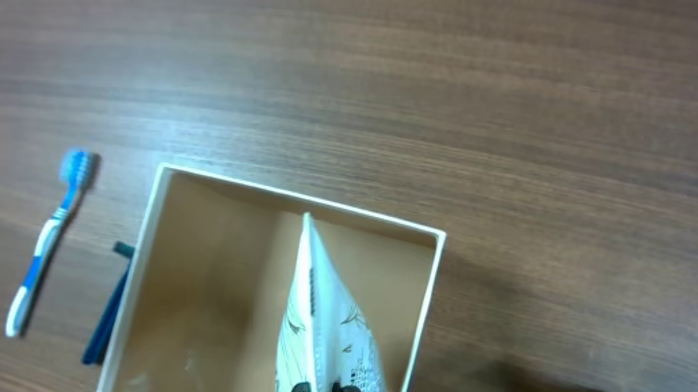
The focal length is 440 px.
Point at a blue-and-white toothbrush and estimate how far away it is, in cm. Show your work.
Location: (76, 167)
Endpoints: (18, 335), (83, 151)
Size in the image = √((83 - 18)² + (335 - 151)²) = 195 px
Physical size ≈ 18.4 cm
Distance = focal length · physical size / size in the image = 440 · 18.4 / 195 = 41.5 cm
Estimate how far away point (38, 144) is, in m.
0.428
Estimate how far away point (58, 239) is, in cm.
41.3
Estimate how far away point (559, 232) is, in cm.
32.8
